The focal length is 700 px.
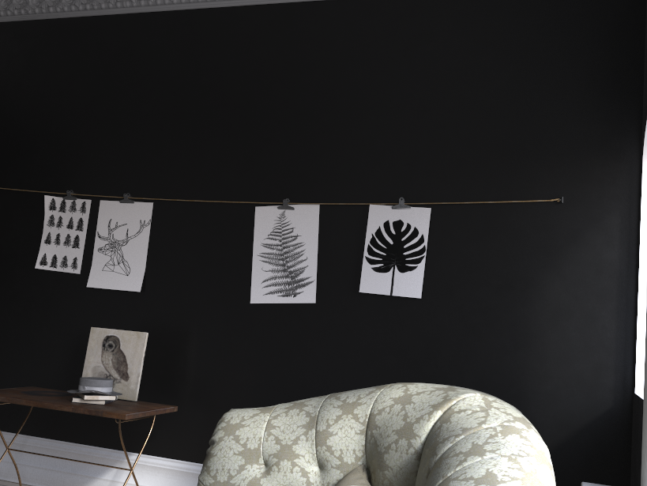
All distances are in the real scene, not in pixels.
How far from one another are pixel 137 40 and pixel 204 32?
560mm

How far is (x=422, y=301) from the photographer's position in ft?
14.2

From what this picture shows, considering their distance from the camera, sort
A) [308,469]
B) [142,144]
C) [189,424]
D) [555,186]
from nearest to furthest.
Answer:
[308,469]
[555,186]
[189,424]
[142,144]

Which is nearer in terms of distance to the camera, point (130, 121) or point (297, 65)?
point (297, 65)

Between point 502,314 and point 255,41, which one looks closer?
point 502,314

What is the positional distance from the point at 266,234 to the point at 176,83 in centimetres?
137

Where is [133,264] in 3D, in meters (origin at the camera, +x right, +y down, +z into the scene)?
(-1.35, 0.15, 5.05)

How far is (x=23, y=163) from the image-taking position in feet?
18.1

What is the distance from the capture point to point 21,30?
570 cm

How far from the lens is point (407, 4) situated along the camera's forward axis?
4.62 metres

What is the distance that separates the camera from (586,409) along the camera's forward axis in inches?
155

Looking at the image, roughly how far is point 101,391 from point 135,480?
0.57 meters

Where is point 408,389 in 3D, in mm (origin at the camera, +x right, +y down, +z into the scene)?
(300, 513, 2458)

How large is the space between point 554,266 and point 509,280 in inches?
10.5

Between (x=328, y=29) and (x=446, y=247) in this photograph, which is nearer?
(x=446, y=247)

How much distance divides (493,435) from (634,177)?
265 centimetres

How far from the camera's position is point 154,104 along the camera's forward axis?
518 cm

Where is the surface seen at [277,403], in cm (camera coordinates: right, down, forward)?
(-30, 104, 455)

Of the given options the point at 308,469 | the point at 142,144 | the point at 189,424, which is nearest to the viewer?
the point at 308,469

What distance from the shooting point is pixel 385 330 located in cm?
437

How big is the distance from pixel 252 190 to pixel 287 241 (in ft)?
1.50

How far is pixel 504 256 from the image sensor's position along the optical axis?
419 centimetres

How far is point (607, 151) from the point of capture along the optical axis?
4075 mm
